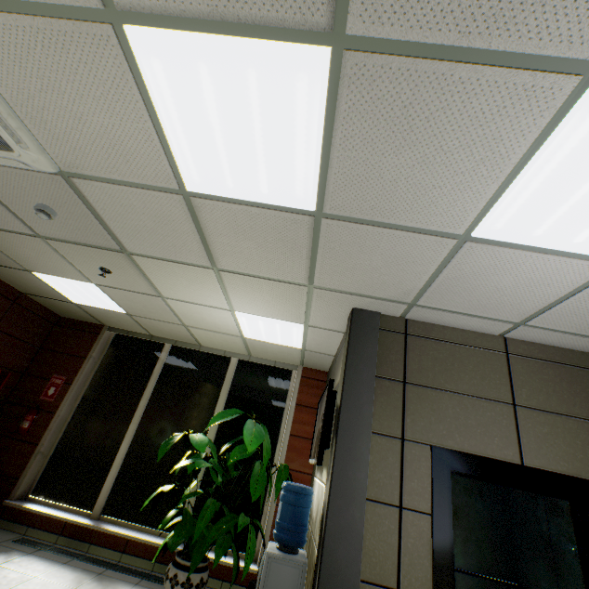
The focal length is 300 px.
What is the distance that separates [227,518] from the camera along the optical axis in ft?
12.3

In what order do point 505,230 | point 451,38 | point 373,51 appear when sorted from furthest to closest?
point 505,230 → point 373,51 → point 451,38

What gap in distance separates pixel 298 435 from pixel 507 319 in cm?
368

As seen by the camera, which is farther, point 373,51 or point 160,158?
point 160,158

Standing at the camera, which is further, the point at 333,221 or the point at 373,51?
the point at 333,221

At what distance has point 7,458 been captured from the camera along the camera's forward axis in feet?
15.9

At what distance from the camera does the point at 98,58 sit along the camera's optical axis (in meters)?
1.49

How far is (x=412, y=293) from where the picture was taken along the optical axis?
272 centimetres

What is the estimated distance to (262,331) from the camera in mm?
4389

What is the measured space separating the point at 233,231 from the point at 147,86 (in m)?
1.11

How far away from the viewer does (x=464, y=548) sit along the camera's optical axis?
4231 millimetres

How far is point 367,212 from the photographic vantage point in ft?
6.55

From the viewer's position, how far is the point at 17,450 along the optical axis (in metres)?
4.90

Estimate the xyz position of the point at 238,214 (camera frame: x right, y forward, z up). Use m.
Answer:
(-0.43, 2.28, 0.61)

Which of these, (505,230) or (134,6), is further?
(505,230)

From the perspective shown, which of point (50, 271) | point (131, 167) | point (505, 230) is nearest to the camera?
point (505, 230)

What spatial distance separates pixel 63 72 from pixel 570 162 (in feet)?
8.67

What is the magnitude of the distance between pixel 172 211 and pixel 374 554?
3072 mm

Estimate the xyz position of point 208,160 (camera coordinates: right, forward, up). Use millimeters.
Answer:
(-547, 1894, 854)

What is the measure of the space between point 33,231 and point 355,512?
163 inches

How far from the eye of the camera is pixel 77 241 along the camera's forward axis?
317cm

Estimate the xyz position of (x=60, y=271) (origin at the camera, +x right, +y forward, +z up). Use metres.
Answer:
(-3.14, 4.00, 0.31)

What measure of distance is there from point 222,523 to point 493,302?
397 centimetres
